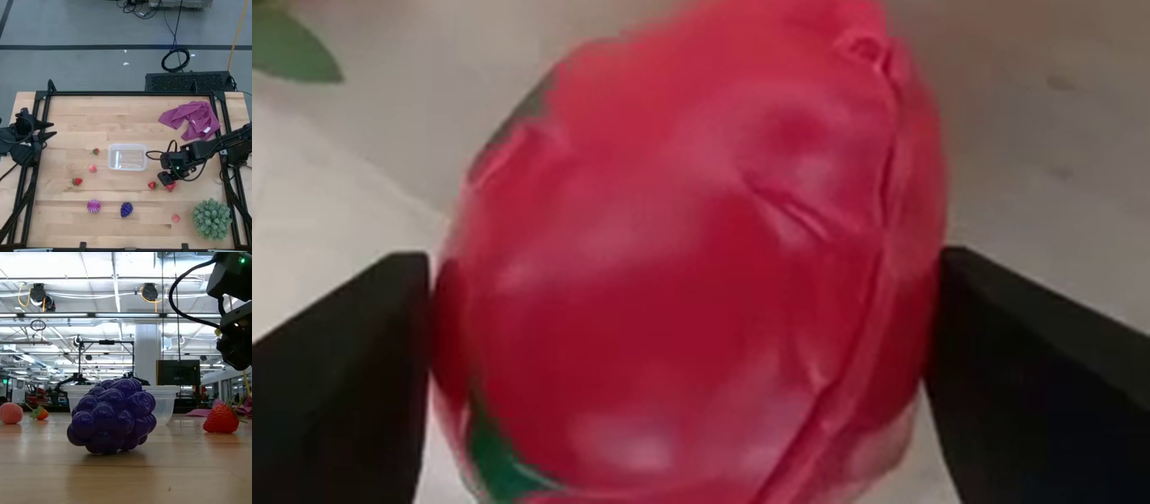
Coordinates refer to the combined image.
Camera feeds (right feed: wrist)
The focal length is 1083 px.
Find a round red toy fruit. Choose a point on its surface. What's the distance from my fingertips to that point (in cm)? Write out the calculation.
Where the fingertips would meet: pixel (674, 293), depth ≈ 10.9 cm
Round red toy fruit: pixel (704, 321), depth ≈ 8.9 cm
Ahead = object depth - fingertip depth = 8.9 - 10.9 = -2.0 cm
Right of the fingertips ≈ 0.0 cm
Down from the fingertips ≈ -0.1 cm
Distance = √(ahead² + right² + down²) = √((-2.0)² + 0.0² + (-0.1)²) = 2.0 cm
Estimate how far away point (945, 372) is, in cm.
9.7
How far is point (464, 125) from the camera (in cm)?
13.3
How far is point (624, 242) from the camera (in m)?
0.090
